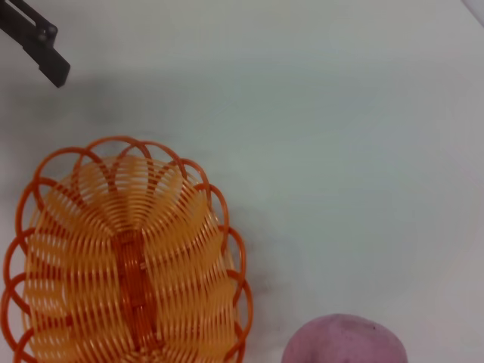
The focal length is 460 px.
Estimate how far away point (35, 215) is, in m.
0.266
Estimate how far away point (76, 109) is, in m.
0.352
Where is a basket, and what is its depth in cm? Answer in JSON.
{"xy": [131, 279], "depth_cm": 27.4}
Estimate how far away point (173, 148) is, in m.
0.338
